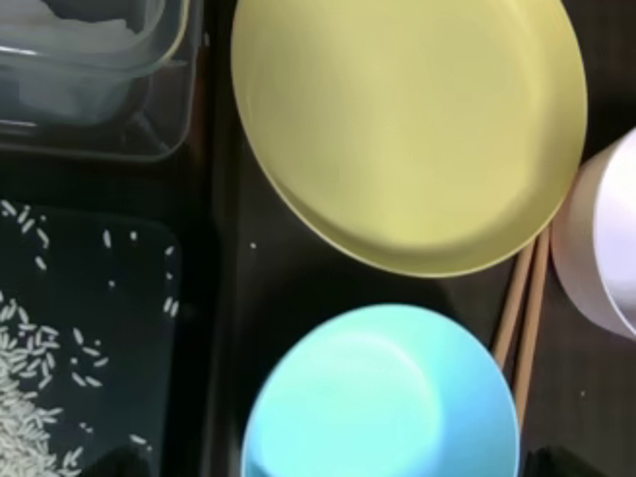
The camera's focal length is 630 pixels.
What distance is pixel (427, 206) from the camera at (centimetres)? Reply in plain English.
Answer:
The camera is separated from pixel (427, 206) by 31 cm.
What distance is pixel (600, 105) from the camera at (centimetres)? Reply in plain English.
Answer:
The camera is separated from pixel (600, 105) by 36 cm.
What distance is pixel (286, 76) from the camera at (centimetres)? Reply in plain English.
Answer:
The camera is separated from pixel (286, 76) by 29 cm.
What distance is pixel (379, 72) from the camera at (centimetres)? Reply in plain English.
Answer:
The camera is separated from pixel (379, 72) by 31 cm.
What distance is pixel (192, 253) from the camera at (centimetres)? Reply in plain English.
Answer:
The camera is separated from pixel (192, 253) by 27 cm.
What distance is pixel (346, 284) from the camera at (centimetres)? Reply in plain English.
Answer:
The camera is separated from pixel (346, 284) by 30 cm.
